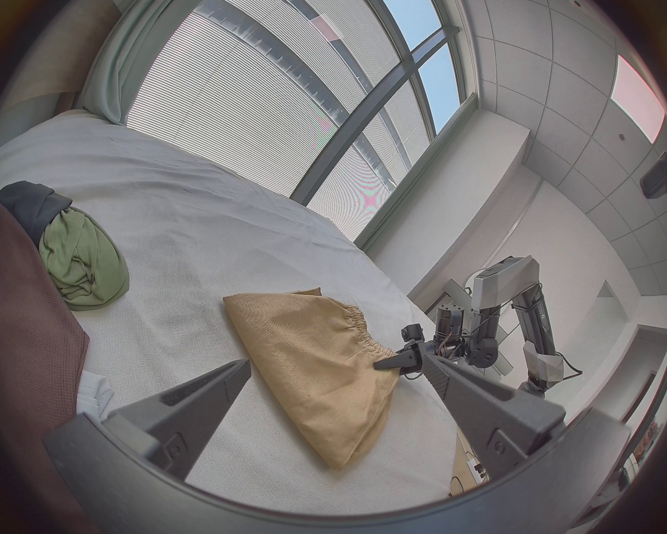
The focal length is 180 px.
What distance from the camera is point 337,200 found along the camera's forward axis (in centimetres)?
167.5

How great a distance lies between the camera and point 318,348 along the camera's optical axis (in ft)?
0.820

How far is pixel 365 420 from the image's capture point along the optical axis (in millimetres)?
173

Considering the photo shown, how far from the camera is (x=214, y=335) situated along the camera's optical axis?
0.190 m

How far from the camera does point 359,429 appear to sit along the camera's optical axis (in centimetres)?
16.2

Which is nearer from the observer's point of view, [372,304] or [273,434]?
[273,434]

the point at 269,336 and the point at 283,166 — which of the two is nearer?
the point at 269,336

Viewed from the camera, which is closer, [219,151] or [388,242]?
[219,151]

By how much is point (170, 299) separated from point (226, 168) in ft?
3.260

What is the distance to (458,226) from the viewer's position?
69.30 inches

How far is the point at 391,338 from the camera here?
0.488m

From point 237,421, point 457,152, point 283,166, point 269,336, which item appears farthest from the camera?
point 457,152

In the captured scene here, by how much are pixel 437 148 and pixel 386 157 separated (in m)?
0.775

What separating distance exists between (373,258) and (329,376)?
2076 mm

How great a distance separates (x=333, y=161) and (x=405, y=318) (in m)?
1.250

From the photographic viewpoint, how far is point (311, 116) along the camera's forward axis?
1.078 meters

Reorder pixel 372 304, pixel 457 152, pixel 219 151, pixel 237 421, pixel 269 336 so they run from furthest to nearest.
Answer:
pixel 457 152 → pixel 219 151 → pixel 372 304 → pixel 269 336 → pixel 237 421

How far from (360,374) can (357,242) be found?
1978mm

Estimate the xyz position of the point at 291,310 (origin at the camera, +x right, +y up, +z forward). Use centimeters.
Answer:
(-6.2, -6.4, 26.3)

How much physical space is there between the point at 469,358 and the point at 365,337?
0.730 feet

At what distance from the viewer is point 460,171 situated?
1738 millimetres

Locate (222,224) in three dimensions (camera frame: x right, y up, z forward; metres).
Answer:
(-0.265, 0.101, 0.391)

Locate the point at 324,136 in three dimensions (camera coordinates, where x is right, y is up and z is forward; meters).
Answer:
(-0.072, 1.026, 1.257)
